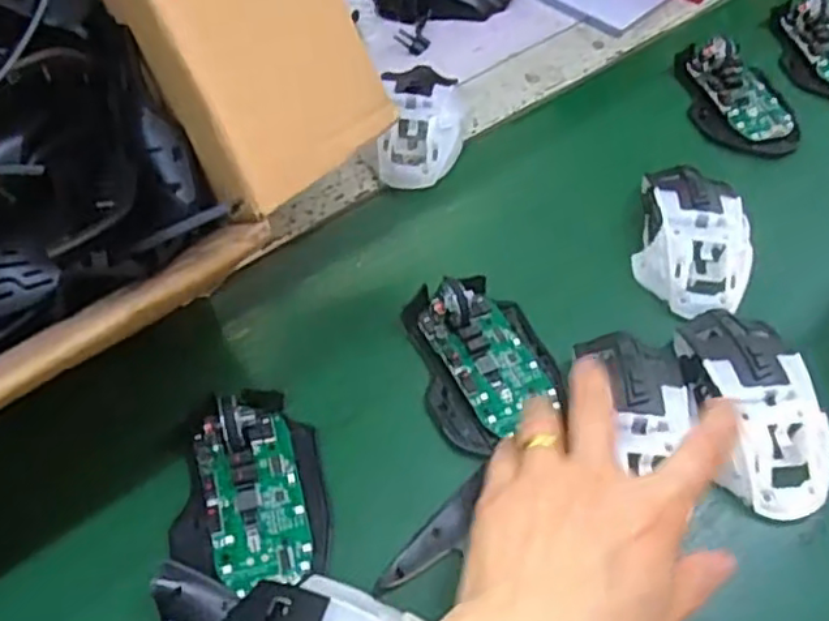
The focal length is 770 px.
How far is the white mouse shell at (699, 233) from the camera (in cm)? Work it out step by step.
Edge pixels: (691, 166), (691, 319)
Actual span ≈ 9.3 cm
Span in pixels = 319 - 166 = 153 px
Depth = focal length · actual span / span in pixels = 770 · 9.3 / 153 = 46.8 cm
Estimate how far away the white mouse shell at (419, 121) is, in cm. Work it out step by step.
Edge pixels: (421, 65), (421, 189)
Actual span ≈ 8.5 cm
Span in pixels = 189 - 65 = 124 px
Depth = focal length · actual span / span in pixels = 770 · 8.5 / 124 = 52.8 cm
